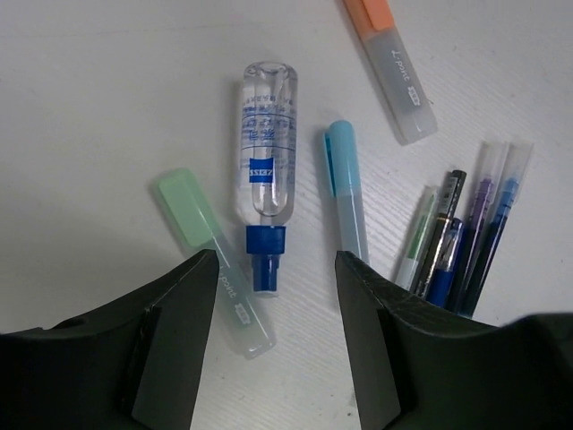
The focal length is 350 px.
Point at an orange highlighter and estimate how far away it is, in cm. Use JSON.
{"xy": [372, 18], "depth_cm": 21.6}
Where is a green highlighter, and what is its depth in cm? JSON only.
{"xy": [185, 208], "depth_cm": 19.8}
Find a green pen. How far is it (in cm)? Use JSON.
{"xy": [416, 248], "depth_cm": 22.8}
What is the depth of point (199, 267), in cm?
12.2
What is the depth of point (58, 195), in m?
0.194
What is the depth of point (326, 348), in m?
0.220
